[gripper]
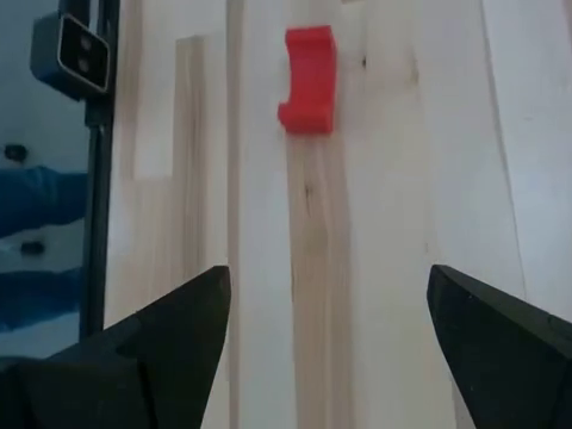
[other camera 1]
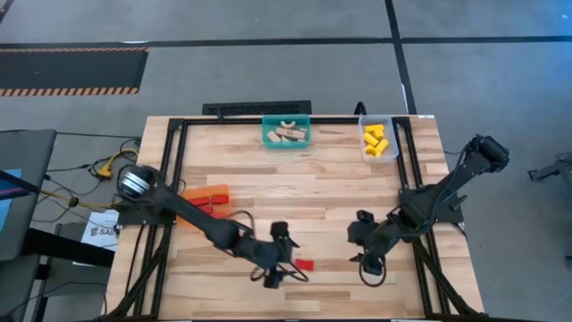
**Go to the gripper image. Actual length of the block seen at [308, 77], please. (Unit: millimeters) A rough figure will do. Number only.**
67

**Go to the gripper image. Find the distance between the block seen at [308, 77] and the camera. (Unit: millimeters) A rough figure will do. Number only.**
251

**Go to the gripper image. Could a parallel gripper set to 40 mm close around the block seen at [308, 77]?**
Yes.

